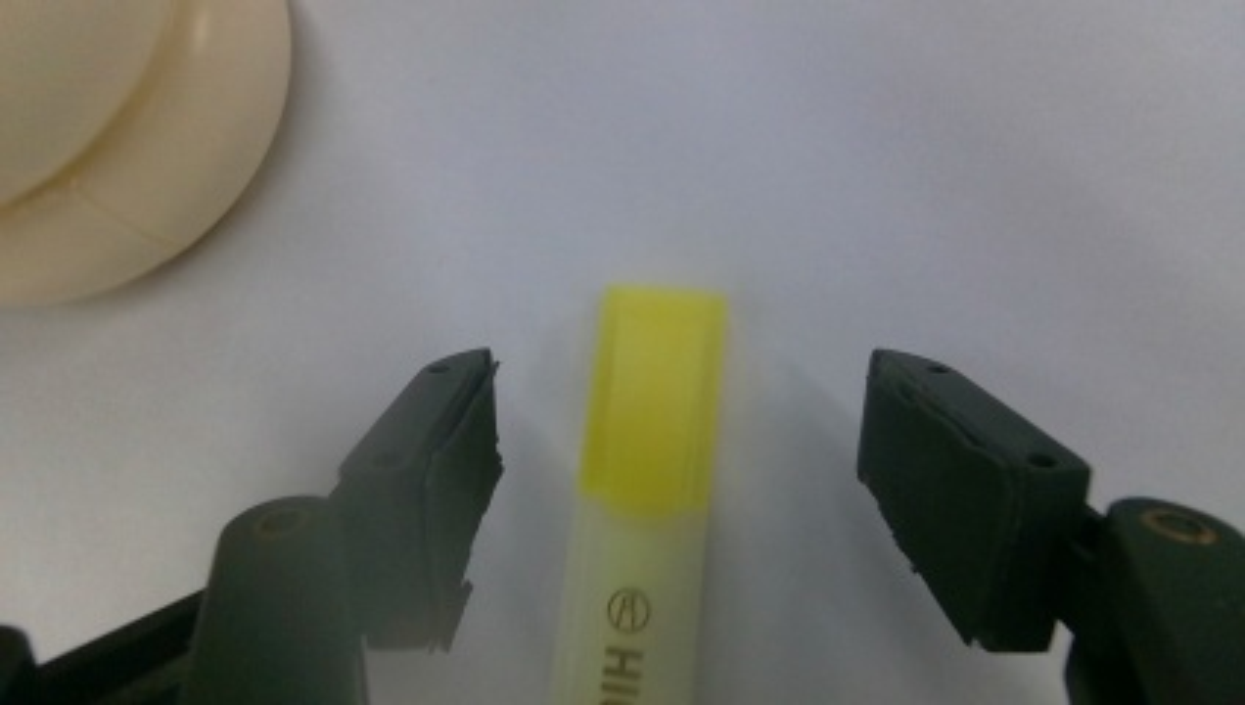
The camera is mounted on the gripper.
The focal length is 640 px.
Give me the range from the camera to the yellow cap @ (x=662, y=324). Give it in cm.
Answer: 11.6 centimeters
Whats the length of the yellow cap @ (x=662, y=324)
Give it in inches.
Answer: 1.6 inches
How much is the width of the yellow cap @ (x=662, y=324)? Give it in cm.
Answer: 2.3 centimeters
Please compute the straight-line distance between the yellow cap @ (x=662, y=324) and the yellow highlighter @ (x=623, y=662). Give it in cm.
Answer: 6.2 centimeters
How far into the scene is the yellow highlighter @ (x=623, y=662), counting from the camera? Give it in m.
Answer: 0.116 meters
